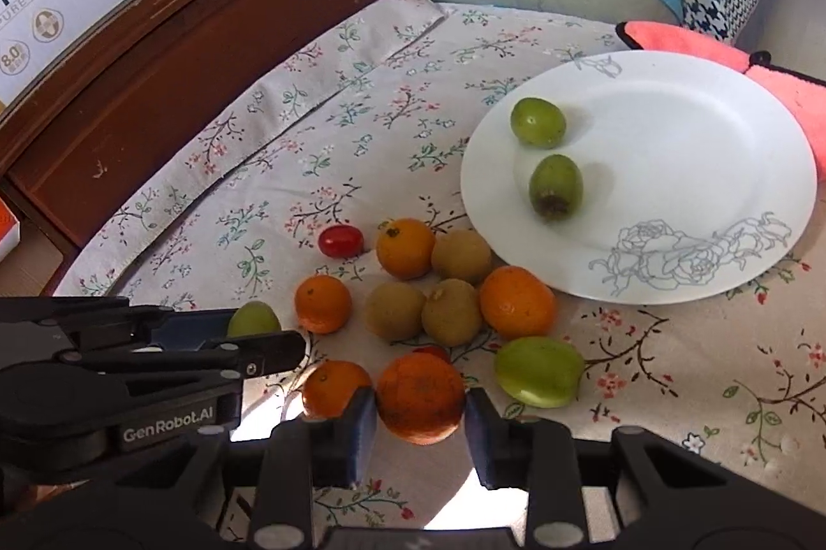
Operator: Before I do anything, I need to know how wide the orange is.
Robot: The true width of the orange is 0.027 m.
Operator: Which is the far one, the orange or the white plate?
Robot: In this photo, of the orange and the white plate, the more distant one is the white plate.
